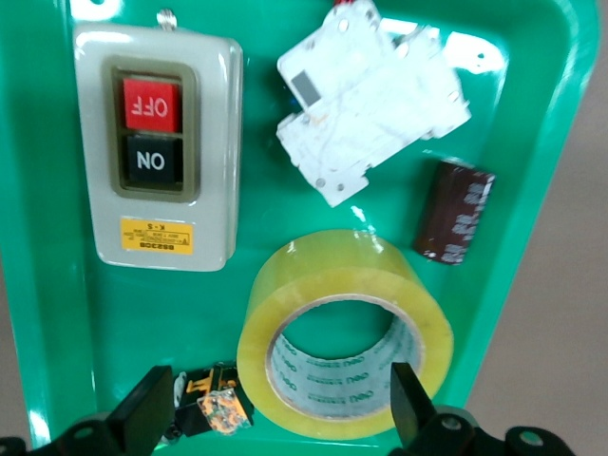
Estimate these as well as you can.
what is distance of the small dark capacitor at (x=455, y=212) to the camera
Approximately 7.2 inches.
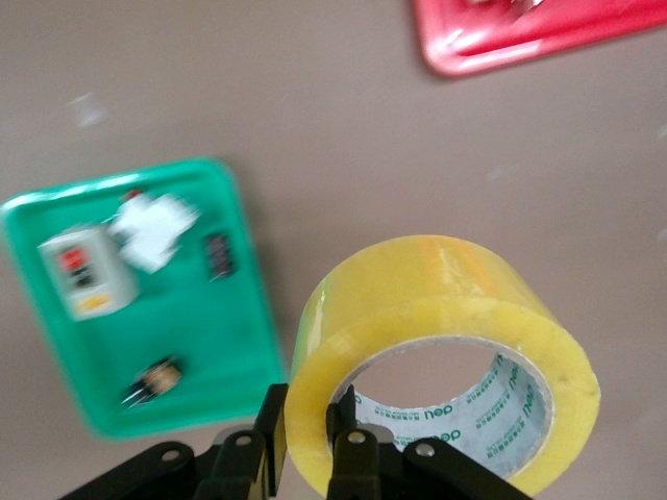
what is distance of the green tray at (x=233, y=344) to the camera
Approximately 20.7 inches.
